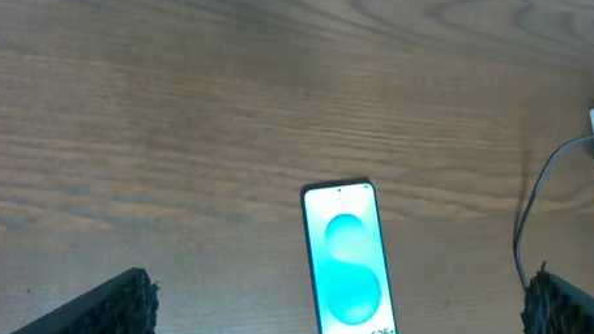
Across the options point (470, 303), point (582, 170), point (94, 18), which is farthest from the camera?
point (582, 170)

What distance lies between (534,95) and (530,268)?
0.220m

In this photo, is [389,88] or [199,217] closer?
[199,217]

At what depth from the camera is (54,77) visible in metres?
0.367

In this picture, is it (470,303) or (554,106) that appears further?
(554,106)

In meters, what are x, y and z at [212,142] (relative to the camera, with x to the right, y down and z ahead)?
(-0.075, -0.022, 0.393)

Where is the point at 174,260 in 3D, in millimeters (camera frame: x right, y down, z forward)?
(-100, 77, 369)

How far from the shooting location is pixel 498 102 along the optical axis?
19.60 inches

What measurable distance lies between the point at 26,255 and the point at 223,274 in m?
0.146

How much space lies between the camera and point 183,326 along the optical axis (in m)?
0.362

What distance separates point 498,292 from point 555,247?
0.346 ft

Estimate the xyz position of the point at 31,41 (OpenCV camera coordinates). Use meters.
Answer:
(-0.216, -0.104, 0.366)

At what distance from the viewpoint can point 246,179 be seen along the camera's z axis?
396 mm

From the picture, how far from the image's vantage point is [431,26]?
19.20 inches

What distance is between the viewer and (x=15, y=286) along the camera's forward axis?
337 millimetres

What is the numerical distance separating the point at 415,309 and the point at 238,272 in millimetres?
181

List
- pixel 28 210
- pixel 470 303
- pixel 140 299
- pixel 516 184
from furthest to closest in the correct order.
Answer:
pixel 516 184 → pixel 470 303 → pixel 28 210 → pixel 140 299

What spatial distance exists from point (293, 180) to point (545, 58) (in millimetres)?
398

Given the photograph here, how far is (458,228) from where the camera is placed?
451mm

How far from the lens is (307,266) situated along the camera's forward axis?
398mm

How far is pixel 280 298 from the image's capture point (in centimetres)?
38.7

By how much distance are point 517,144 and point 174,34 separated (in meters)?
0.408

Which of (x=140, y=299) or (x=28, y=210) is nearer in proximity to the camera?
(x=140, y=299)
